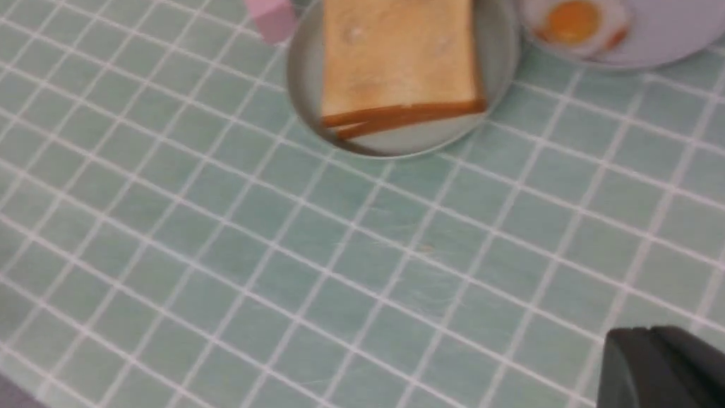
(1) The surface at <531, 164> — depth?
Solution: 467mm.
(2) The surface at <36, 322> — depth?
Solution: 505mm.
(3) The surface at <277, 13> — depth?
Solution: 541mm.
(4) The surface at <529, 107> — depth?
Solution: 486mm.
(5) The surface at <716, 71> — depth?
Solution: 463mm.
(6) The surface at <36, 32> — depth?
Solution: 638mm.
